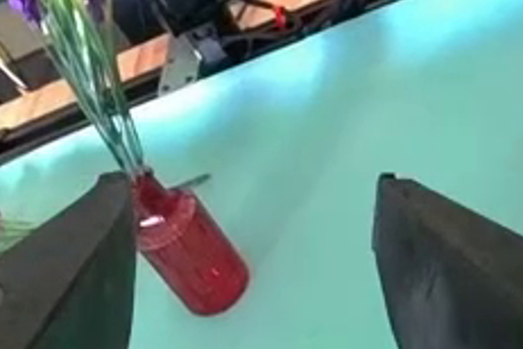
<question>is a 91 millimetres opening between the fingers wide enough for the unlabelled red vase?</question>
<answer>Yes</answer>
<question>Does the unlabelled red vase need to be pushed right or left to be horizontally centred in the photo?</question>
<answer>Right</answer>
